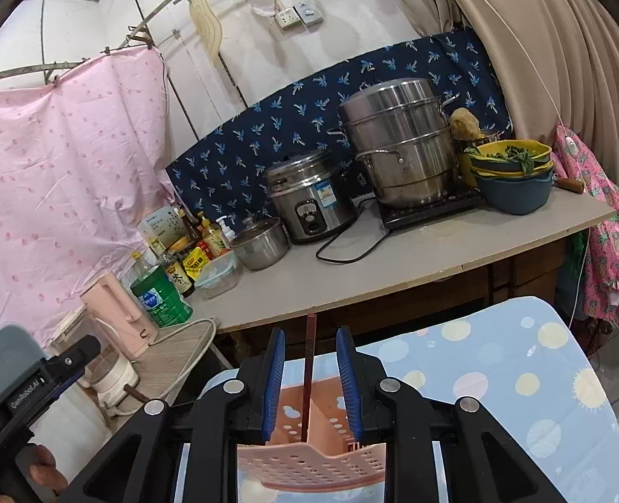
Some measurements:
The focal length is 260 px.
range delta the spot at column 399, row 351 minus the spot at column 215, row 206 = -79.8 cm
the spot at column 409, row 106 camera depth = 51.8 cm
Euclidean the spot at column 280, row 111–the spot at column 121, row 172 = 67.5 cm
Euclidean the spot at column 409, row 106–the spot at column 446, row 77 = 45.9 cm
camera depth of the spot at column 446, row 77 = 72.0 cm
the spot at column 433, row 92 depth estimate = 52.6 cm
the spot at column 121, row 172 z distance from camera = 83.4 cm
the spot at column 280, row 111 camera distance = 90.9 cm
